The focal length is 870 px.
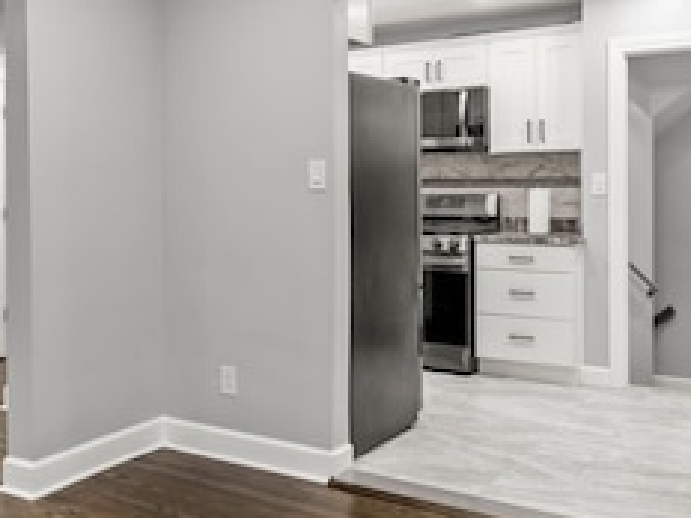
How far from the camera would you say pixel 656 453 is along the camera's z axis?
14.6 ft

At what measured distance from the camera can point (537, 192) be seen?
6562 mm

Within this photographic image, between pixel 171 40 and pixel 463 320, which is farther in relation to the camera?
pixel 463 320

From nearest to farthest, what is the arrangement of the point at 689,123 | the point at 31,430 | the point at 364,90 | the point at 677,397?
the point at 31,430 → the point at 364,90 → the point at 677,397 → the point at 689,123

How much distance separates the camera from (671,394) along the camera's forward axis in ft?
18.9

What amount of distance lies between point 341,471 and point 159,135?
1770 millimetres

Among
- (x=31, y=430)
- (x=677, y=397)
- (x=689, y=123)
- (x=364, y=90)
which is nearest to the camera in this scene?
(x=31, y=430)

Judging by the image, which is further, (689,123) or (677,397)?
(689,123)

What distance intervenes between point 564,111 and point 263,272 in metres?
3.06

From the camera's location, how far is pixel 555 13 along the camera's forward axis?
6374 millimetres

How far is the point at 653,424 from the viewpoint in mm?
4990

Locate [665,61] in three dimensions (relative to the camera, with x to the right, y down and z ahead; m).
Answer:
(2.13, -1.38, 6.31)

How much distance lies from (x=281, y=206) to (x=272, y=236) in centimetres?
14

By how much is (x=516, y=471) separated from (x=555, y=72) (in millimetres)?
3119

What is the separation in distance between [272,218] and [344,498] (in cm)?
122

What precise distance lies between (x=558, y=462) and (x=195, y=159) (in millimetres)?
2180

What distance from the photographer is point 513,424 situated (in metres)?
4.91

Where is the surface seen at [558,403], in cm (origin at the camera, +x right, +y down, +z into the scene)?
(119, 83, 542)

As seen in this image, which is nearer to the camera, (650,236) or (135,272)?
(135,272)

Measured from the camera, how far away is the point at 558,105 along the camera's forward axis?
20.2 ft

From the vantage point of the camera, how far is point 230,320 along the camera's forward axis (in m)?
4.04

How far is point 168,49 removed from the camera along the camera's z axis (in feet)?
13.4

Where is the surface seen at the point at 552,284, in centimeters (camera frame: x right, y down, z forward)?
(129, 14, 597)
